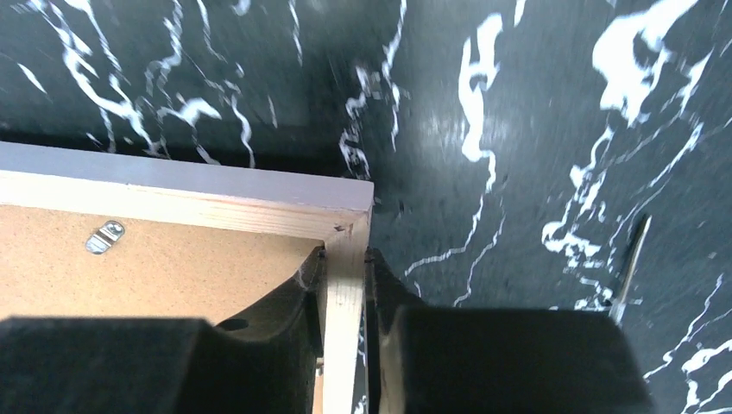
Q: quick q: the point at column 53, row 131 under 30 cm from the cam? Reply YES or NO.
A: YES
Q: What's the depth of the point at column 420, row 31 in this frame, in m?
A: Depth: 0.128 m.
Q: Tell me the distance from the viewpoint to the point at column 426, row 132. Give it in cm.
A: Approximately 14.7 cm.
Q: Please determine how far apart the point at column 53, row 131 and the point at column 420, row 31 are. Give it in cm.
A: Estimated: 15.3 cm.
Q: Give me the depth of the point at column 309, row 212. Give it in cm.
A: It's roughly 13.6 cm from the lens.
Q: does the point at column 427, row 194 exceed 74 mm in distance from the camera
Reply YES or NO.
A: YES
